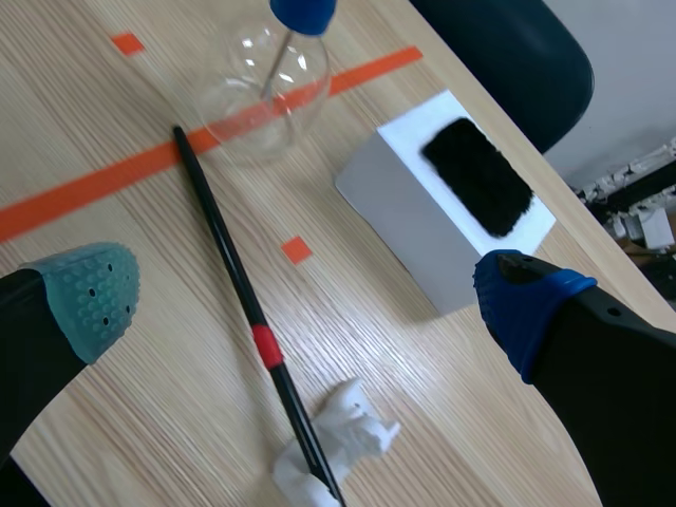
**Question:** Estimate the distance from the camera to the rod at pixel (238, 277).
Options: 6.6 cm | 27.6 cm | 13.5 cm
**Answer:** 27.6 cm

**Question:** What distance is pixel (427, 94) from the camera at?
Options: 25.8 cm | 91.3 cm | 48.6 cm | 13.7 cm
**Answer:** 48.6 cm

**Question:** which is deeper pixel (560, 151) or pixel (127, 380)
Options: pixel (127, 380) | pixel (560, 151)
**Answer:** pixel (560, 151)

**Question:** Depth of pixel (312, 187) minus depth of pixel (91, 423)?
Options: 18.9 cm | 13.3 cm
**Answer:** 13.3 cm

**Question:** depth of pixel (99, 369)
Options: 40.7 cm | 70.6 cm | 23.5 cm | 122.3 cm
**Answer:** 23.5 cm

